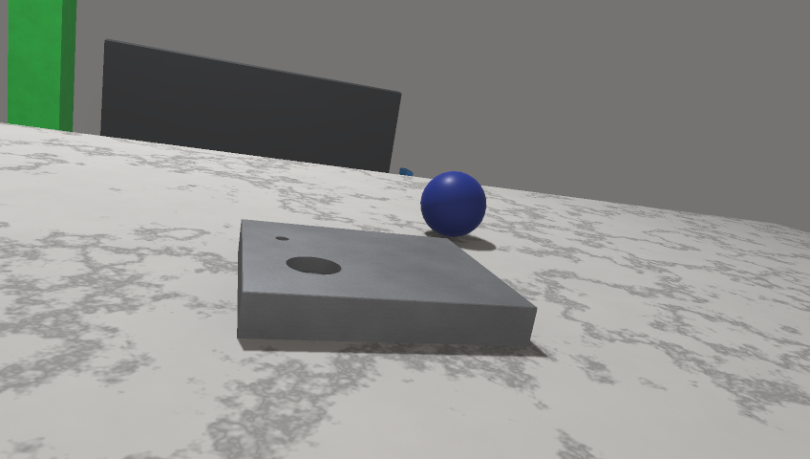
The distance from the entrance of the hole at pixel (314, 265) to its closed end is 9 mm.
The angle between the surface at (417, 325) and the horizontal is 90°.
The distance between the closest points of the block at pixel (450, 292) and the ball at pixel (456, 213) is 85 mm.
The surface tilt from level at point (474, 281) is 0°.
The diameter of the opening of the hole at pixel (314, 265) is 32 mm.
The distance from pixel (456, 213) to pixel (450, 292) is 219 mm.
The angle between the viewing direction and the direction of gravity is 77°.
